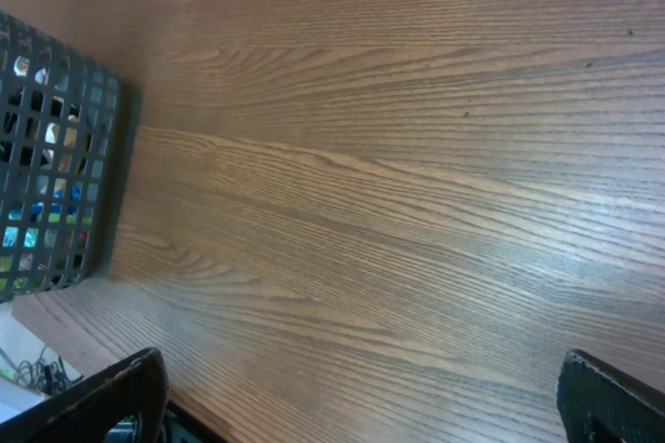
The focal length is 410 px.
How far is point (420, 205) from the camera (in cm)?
39.7
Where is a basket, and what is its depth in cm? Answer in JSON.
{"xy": [48, 112], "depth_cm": 53.8}
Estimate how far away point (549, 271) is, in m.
0.33
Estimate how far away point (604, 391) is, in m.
0.08
